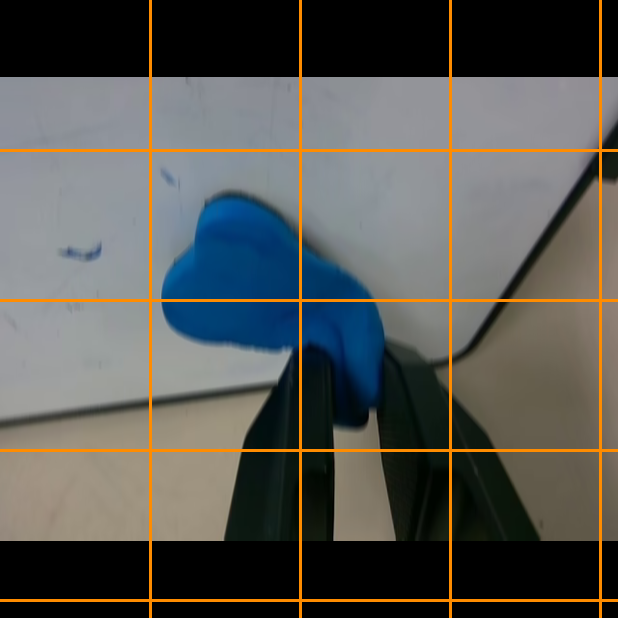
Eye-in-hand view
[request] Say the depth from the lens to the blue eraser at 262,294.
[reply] It's 8.5 cm away.
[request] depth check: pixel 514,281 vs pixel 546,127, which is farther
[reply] The more distant is pixel 514,281.
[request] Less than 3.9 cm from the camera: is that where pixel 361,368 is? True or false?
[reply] false
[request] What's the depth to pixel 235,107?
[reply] Roughly 7.0 cm from the viewpoint.
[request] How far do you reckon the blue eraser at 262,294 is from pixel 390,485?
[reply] That's roughly 4.8 cm.
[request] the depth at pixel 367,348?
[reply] 8.4 cm or so.
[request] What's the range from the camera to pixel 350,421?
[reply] Roughly 8.8 cm.
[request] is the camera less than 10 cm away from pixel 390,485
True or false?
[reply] true
